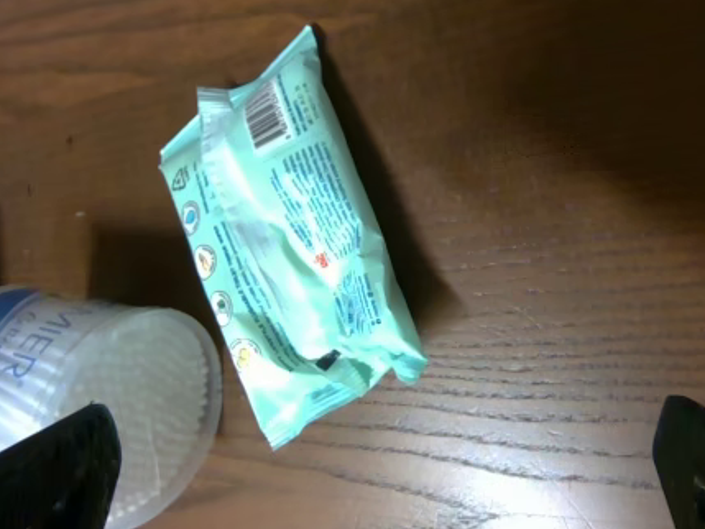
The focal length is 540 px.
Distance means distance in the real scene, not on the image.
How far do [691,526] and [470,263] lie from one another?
10.9cm

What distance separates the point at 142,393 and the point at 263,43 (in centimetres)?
14.1

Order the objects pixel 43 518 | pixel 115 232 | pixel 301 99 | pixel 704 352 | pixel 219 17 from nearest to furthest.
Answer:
pixel 43 518 < pixel 704 352 < pixel 301 99 < pixel 219 17 < pixel 115 232

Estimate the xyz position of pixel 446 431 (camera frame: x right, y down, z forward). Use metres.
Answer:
(0.034, 0.060, 0.192)

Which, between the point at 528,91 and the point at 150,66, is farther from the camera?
the point at 150,66

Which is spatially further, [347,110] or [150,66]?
[150,66]

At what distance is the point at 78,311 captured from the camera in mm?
196

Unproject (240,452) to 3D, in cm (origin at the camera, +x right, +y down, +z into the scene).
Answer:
(-4.7, 8.0, 23.1)

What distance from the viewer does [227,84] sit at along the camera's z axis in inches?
8.64

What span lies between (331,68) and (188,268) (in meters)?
0.105

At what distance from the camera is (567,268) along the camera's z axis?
0.558ft

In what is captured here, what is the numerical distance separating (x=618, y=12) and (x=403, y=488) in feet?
0.586

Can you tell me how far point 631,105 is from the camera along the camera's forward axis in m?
0.158

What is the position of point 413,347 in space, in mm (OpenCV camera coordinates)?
(20, 27, 173)

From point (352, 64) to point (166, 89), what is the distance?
8.8 centimetres

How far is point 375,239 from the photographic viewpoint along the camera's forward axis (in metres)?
0.176

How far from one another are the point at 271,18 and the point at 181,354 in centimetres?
13.6

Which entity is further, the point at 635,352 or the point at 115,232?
the point at 115,232

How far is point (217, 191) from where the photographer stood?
194 mm

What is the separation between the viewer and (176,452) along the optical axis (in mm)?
213

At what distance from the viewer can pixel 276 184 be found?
0.604ft

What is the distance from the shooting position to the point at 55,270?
0.270 meters

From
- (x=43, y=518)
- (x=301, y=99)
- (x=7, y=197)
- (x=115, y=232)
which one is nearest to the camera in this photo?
(x=43, y=518)
